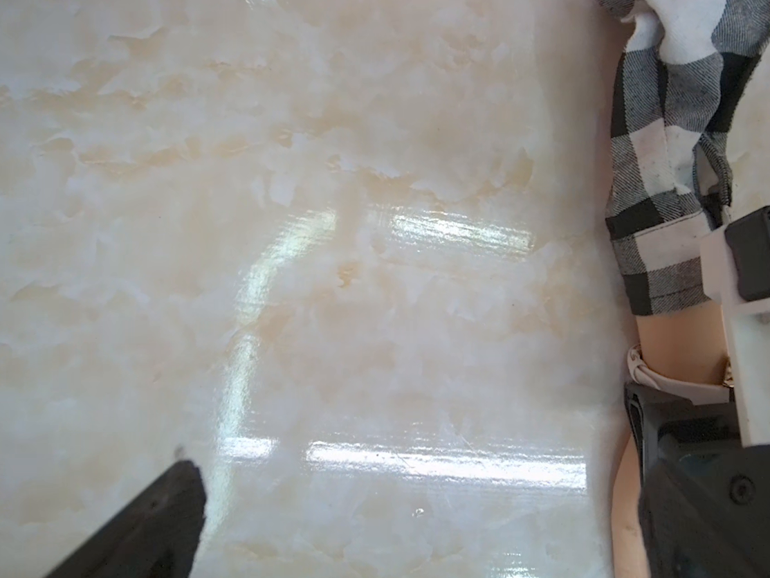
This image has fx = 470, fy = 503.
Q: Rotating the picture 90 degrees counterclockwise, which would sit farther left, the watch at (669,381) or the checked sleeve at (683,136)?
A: the checked sleeve
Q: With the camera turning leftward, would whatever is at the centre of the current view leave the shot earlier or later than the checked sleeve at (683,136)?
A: later
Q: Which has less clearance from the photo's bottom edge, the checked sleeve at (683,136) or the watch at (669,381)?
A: the watch
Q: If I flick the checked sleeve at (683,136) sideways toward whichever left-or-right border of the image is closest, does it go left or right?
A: right
